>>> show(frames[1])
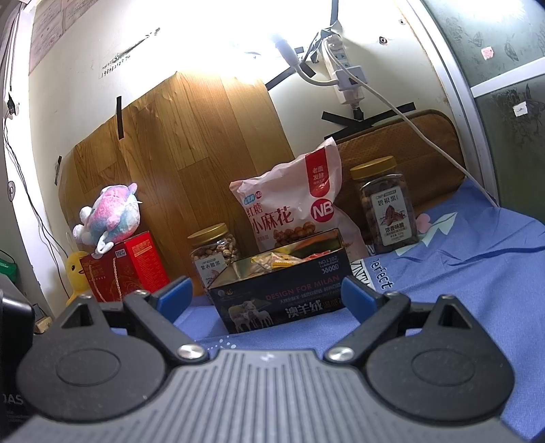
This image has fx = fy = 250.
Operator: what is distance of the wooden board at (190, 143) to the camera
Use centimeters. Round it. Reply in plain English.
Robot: Approximately 56 centimeters.
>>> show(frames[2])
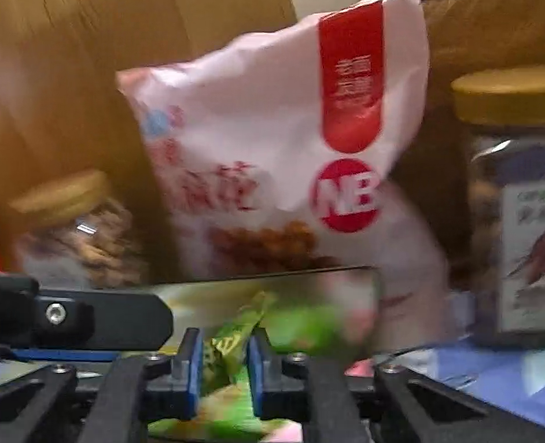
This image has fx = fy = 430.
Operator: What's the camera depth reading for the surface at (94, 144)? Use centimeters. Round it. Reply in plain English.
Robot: About 39 centimeters.
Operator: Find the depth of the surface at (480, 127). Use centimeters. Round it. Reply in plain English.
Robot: Around 22 centimeters.
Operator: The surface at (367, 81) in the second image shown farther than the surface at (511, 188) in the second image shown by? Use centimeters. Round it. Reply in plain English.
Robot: Looks like 4 centimeters.
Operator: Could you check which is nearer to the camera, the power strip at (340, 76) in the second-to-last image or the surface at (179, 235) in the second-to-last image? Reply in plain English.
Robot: That would be the power strip at (340, 76) in the second-to-last image.
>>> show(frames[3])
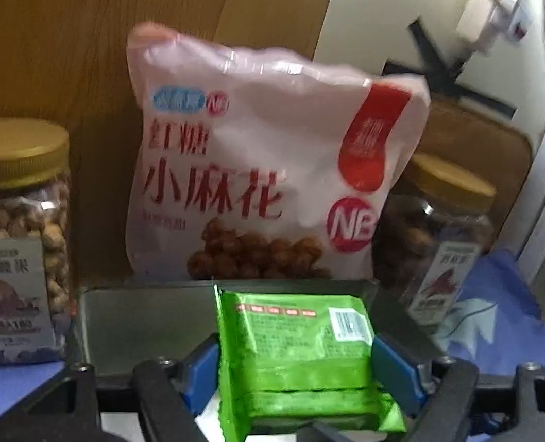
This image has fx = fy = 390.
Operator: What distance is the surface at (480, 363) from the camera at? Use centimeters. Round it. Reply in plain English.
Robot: Its depth is about 32 centimeters.
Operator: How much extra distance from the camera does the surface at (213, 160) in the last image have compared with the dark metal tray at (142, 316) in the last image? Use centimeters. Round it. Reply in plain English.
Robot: 5 centimeters.
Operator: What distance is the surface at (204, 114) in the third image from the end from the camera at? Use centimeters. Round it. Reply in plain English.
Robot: Roughly 54 centimeters from the viewpoint.
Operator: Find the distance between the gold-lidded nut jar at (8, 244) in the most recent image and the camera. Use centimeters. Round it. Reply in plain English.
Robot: About 19 centimeters.
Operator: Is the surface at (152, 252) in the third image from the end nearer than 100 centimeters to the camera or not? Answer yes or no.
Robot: yes
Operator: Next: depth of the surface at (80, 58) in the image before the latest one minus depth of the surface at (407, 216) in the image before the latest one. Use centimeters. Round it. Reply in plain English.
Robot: About 10 centimeters further away.
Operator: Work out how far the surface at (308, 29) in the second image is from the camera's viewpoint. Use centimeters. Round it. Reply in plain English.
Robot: Somewhere near 25 centimeters.
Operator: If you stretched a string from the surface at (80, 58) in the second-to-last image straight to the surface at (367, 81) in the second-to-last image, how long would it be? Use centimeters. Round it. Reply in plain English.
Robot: Somewhere around 26 centimeters.
